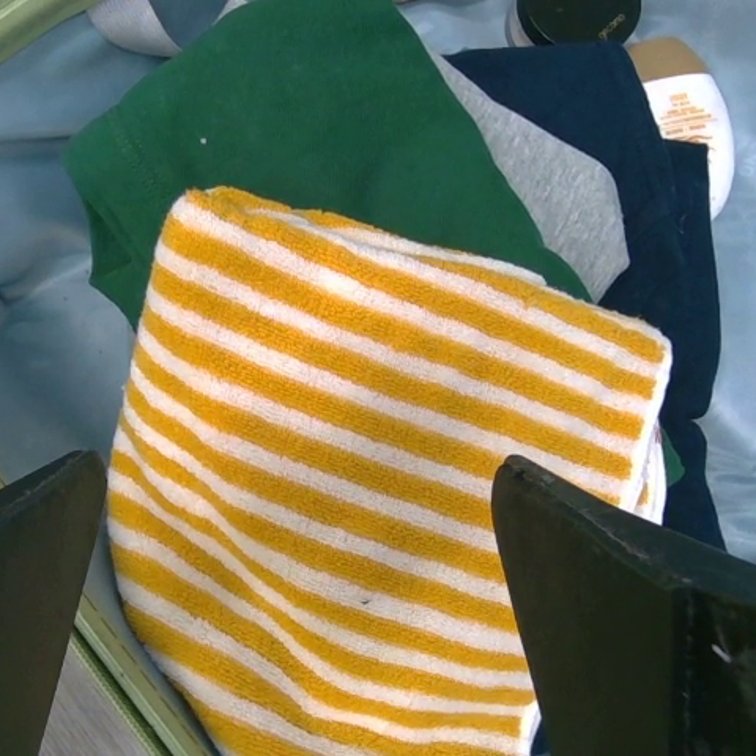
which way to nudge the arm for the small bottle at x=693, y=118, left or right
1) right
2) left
1
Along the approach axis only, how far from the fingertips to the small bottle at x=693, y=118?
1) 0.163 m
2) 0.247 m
2
